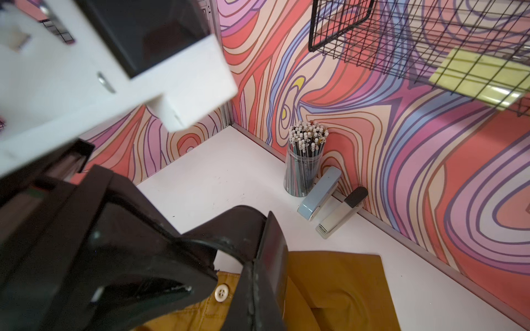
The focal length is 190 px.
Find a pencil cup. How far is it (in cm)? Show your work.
Position in the image: (302, 167)
Endpoints: (285, 171), (315, 176)
Apparent size = sqrt((315 - 285)^2 + (176 - 171)^2) = 30 px
Real size: about 7.5 cm
Depth = focal length * real size / apparent size = 190 * 7.5 / 30 = 47.5 cm
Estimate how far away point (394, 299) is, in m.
0.37
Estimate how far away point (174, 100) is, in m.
0.06
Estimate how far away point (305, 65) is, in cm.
43.2
